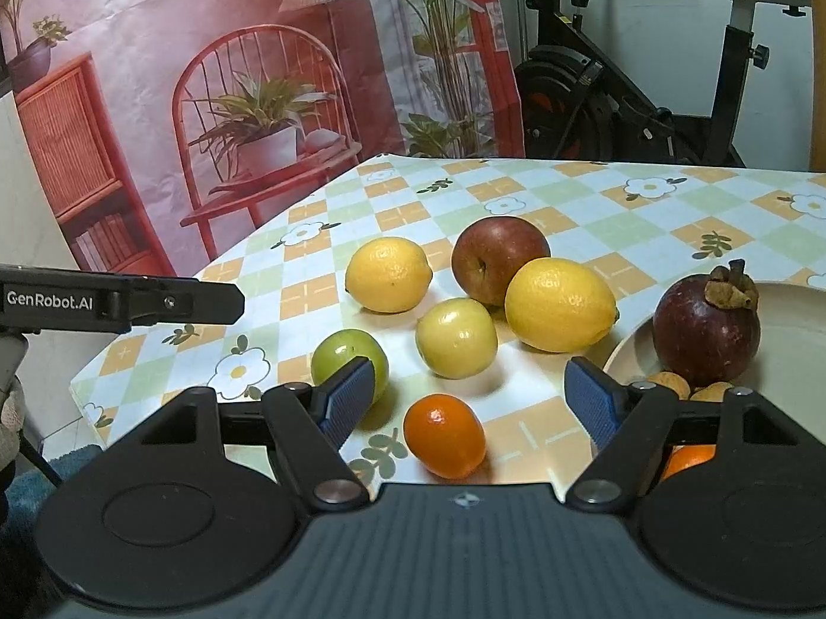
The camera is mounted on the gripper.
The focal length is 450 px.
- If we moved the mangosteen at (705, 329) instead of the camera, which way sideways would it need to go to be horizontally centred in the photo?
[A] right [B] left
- B
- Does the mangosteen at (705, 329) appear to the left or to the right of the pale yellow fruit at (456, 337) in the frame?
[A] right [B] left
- A
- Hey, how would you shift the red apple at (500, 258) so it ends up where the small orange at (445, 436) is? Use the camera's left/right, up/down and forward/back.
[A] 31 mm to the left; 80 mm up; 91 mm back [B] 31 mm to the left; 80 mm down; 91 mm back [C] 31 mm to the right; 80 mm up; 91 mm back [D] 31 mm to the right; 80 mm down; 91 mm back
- B
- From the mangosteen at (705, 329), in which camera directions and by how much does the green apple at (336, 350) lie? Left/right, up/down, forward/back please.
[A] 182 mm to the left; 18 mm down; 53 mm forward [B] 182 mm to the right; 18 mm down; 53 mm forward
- A
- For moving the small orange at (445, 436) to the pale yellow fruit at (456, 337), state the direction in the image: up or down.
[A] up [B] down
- A
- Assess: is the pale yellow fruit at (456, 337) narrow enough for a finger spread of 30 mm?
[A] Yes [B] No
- B
